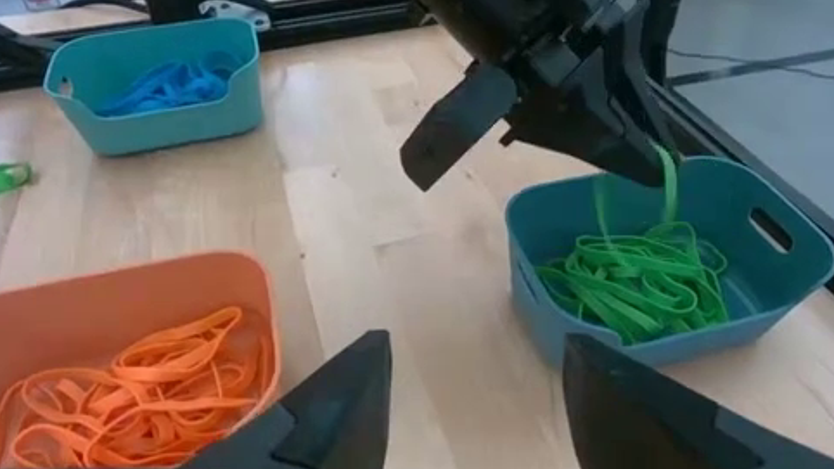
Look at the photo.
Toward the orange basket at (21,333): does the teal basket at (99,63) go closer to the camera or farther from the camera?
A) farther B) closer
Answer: B
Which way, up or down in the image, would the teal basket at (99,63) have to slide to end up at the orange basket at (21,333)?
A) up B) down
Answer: B
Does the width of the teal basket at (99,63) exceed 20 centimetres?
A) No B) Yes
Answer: A
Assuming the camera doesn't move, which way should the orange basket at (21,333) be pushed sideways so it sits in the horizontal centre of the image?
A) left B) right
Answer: B
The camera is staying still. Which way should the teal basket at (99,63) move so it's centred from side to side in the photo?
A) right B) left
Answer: A
